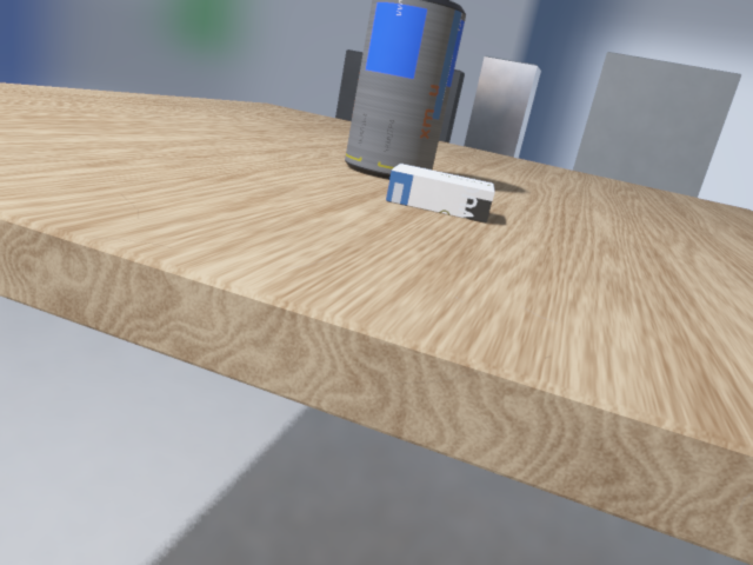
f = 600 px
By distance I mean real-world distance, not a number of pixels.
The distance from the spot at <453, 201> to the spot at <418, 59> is 4.7 inches.
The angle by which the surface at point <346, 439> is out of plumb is 90°.
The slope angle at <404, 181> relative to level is 90°.
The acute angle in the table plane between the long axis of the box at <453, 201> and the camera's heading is 84°.
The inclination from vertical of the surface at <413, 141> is 0°.
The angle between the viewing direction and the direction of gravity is 72°.
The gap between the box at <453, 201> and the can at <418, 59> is 2.0 inches.
